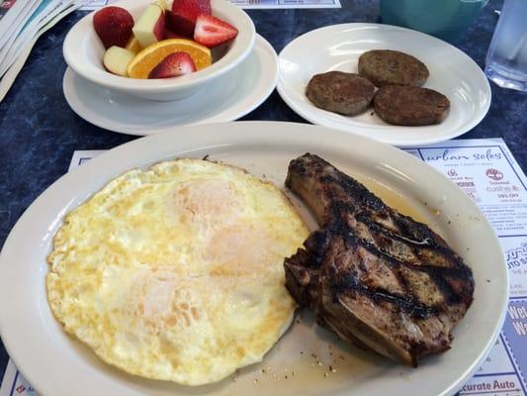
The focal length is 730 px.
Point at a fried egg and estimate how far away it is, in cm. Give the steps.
Position in the image: (177, 270)
Edges: (48, 296), (302, 243)
Size in the image = √((302 - 48)² + (296 - 243)²) = 259 px
True size ≈ 16.3 cm
Distance = focal length · true size / size in the image = 730 · 16.3 / 259 = 45.9 cm
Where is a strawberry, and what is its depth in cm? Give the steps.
Position in the image: (173, 66)
Edges: (148, 74), (193, 60)
Size in the image = √((193 - 148)² + (74 - 60)²) = 47 px
True size ≈ 3.6 cm
Distance = focal length · true size / size in the image = 730 · 3.6 / 47 = 55.9 cm
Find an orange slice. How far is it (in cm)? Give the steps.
Position in the image: (165, 50)
Edges: (129, 64), (210, 49)
Size in the image = √((210 - 129)² + (64 - 49)²) = 82 px
True size ≈ 6.5 cm
Distance = focal length · true size / size in the image = 730 · 6.5 / 82 = 57.9 cm
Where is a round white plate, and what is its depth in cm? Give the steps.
Position in the image: (180, 111)
Edges: (77, 113), (275, 83)
Size in the image = √((275 - 77)² + (113 - 83)²) = 200 px
True size ≈ 15.9 cm
Distance = focal length · true size / size in the image = 730 · 15.9 / 200 = 58.0 cm
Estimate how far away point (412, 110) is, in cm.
57.7
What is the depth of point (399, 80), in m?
0.616
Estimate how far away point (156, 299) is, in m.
0.441
